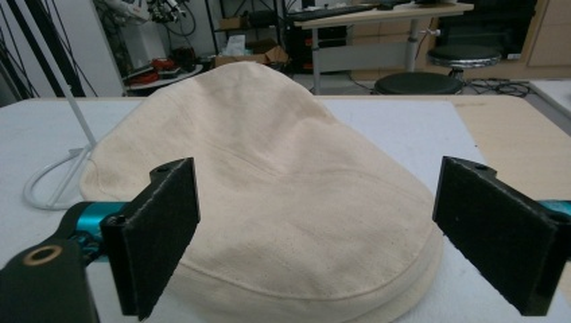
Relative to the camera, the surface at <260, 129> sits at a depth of 23.4 cm.
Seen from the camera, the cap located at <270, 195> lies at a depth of 19.1 cm.
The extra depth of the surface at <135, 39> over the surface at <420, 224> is 262.0 cm.
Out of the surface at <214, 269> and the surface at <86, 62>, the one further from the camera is the surface at <86, 62>.
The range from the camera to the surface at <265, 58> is 251.6 cm.
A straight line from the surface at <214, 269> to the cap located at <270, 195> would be 6.3 cm long.
